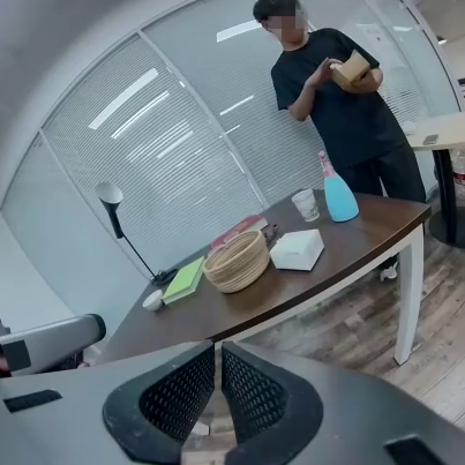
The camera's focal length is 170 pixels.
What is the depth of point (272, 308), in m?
0.318
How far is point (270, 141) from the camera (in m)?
0.926
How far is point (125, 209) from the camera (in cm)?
109.0
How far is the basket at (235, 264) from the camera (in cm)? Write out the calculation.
True size: about 17.0 cm
Edge pixels: (210, 281), (265, 246)
Size in pixels = sqrt((265 - 210)^2 + (281 - 246)^2) = 65 px
Depth = focal length * true size / size in pixels = 170 * 17.0 / 65 = 44.5 cm
